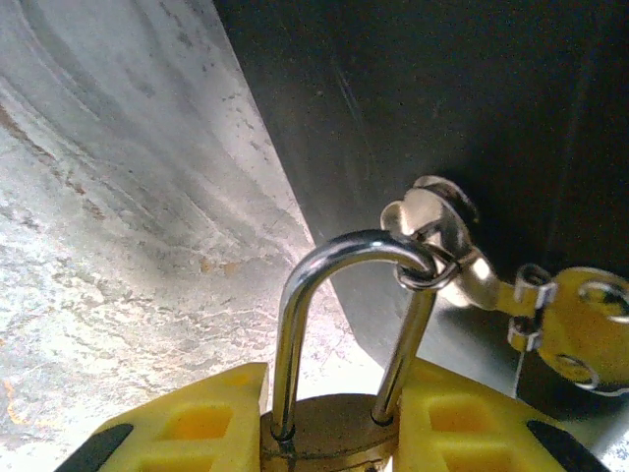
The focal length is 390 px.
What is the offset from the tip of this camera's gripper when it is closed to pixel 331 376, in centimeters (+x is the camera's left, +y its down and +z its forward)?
(-0.4, 2.7, 7.9)

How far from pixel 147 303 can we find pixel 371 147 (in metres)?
0.069

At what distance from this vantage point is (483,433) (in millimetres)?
59

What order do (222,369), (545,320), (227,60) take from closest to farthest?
(545,320) < (227,60) < (222,369)

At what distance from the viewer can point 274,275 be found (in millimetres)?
121

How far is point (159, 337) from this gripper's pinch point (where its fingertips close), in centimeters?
4.7

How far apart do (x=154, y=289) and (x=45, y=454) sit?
0.053m

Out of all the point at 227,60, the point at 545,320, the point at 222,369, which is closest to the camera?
the point at 545,320

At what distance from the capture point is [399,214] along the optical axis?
0.212ft

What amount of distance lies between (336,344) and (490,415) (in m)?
0.101

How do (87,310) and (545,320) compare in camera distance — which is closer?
(545,320)

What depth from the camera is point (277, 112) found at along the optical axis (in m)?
0.086

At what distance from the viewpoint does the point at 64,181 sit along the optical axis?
74 mm

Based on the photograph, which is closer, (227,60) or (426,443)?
(426,443)

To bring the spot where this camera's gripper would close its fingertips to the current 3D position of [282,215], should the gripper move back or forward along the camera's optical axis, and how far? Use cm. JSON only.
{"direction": "forward", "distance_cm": 1.8}

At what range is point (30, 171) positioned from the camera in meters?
0.070

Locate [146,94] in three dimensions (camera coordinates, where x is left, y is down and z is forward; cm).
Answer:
(3.4, -2.8, 7.6)

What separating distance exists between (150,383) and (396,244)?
91mm

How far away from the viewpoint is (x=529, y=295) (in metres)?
0.054

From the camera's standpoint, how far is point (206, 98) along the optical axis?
0.083 m

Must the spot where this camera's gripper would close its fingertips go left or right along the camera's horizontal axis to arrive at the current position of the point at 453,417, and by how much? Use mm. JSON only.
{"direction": "right", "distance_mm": 23}

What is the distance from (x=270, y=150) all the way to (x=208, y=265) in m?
0.035

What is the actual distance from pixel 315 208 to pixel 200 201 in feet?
0.098

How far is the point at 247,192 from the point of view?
10.0 centimetres

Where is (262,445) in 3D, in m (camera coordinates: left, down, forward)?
(0.011, 0.039, 0.071)

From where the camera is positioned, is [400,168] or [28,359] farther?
[28,359]

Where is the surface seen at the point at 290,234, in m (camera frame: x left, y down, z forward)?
(0.009, -0.001, 0.117)
